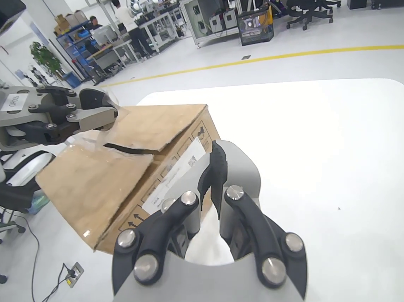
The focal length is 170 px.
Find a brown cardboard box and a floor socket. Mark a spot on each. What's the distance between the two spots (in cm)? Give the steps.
Brown cardboard box: pixel (97, 182), depth ~ 23.4 cm
Floor socket: pixel (78, 270), depth ~ 101.1 cm
Offset across the image ~ 98.3 cm
Depth offset = 101.1 - 23.4 = 77.7 cm
Straight-line distance = sqrt(offset across the image**2 + depth offset**2) = sqrt(98.3**2 + 77.7**2) = 125.3 cm
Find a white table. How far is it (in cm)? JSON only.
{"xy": [328, 149], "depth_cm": 32.5}
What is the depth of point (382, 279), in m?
0.180
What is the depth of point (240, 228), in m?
0.081
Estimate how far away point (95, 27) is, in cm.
457.2
